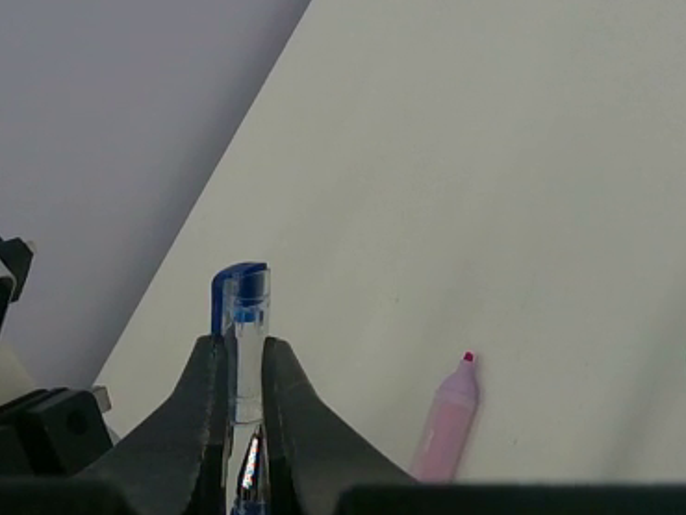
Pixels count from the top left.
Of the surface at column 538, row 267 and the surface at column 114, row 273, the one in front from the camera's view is the surface at column 538, row 267.
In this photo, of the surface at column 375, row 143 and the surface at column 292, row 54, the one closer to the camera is the surface at column 375, row 143.
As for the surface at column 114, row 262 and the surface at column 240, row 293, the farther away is the surface at column 114, row 262.
